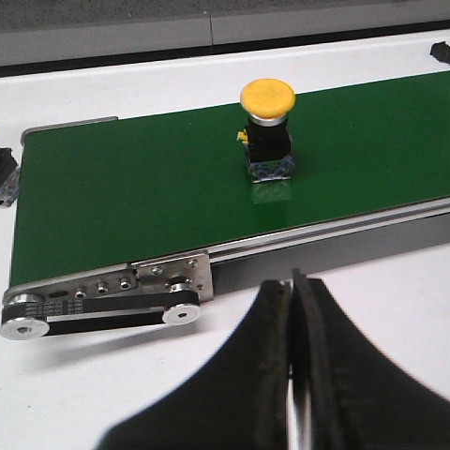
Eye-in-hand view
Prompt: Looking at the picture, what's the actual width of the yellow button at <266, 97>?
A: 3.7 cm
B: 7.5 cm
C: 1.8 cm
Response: A

